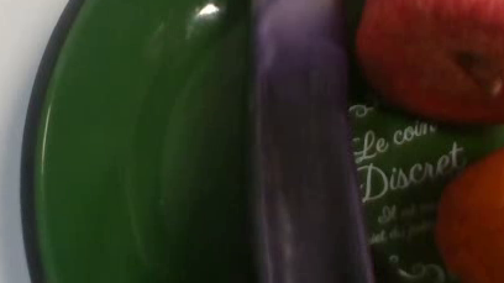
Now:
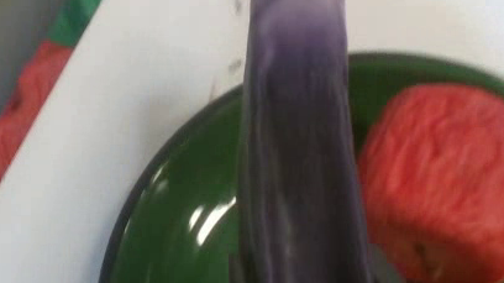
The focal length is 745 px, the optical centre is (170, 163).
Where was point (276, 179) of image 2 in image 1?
moved
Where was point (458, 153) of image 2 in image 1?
out of view
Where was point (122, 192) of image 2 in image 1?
[62, 18]
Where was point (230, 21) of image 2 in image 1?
out of view
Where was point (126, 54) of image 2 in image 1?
out of view
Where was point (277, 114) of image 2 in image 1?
moved
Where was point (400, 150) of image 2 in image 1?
out of view
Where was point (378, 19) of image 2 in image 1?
out of view
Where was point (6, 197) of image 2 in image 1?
out of view
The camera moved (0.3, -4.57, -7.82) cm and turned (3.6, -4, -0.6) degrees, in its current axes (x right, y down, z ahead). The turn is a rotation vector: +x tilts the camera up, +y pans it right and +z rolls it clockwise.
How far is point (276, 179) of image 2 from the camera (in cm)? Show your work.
In image 1: it moved, so can't triangulate
Estimated depth ≈ 17.0 cm
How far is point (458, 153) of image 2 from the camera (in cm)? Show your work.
In image 1: out of view, so can't triangulate
Estimated depth ≈ 26.7 cm
